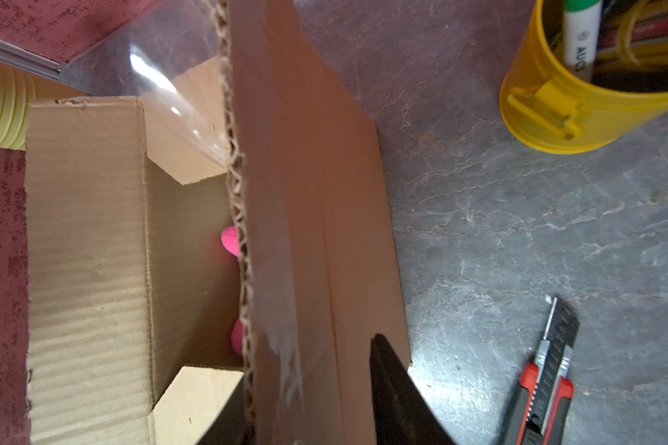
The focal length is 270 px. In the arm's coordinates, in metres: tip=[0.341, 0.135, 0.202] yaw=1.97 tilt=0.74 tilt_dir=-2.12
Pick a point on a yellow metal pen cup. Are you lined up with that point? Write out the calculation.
Yellow metal pen cup: at (565, 115)
Where the gripper would land if lowered vertically: (408, 275)
Error right in the image ≈ 0.099 m
Error up in the image ≈ 0.096 m
Image right, in the arm's axes = (cos(yaw), sin(yaw)) = (cos(1.97), sin(1.97)) = (-0.389, 0.921)
Image up, in the arm's axes = (-sin(yaw), cos(yaw)) = (-0.921, -0.389)
Move = error right × image right + error up × image up = 0.099 × (-0.389, 0.921) + 0.096 × (-0.921, -0.389) = (-0.127, 0.054) m
Goal = tip + move = (0.341, 0.135) + (-0.127, 0.054) = (0.214, 0.189) m
Distance to move = √((-0.127)² + 0.054²) = 0.138 m
Lined up (within 0.02 m)? 0.138 ≥ 0.02, so no
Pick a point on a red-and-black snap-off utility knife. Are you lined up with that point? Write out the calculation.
Red-and-black snap-off utility knife: at (536, 417)
Where the gripper would land if lowered vertically: (408, 275)
Error right in the image ≈ 0.090 m
Error up in the image ≈ -0.092 m
Image right, in the arm's axes = (cos(yaw), sin(yaw)) = (cos(1.97), sin(1.97)) = (-0.389, 0.921)
Image up, in the arm's axes = (-sin(yaw), cos(yaw)) = (-0.921, -0.389)
Move = error right × image right + error up × image up = 0.090 × (-0.389, 0.921) + (-0.092) × (-0.921, -0.389) = (0.050, 0.119) m
Goal = tip + move = (0.341, 0.135) + (0.050, 0.119) = (0.391, 0.254) m
Distance to move = √(0.050² + 0.119²) = 0.129 m
Lined up (within 0.02 m)? 0.129 ≥ 0.02, so no
